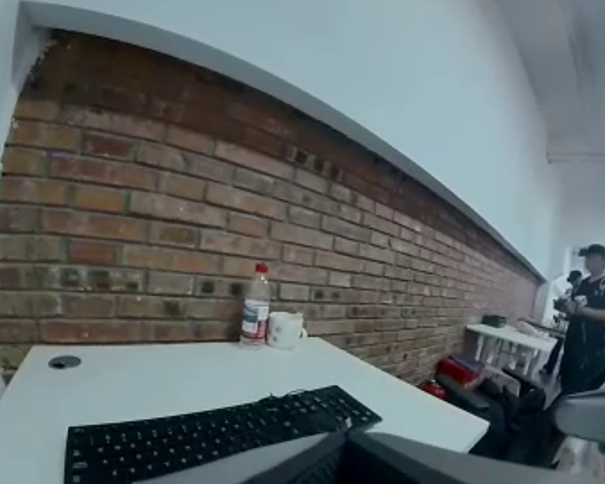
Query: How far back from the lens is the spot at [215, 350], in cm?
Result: Its depth is about 63.2 cm.
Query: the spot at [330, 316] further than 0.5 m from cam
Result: Yes
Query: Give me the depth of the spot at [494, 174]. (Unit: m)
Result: 1.396 m.
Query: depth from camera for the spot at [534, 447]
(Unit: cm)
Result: I'd estimate 54.8 cm.
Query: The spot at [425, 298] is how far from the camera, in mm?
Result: Its depth is about 1290 mm.
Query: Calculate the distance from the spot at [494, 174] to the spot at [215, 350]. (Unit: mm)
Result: My estimate is 1697 mm.
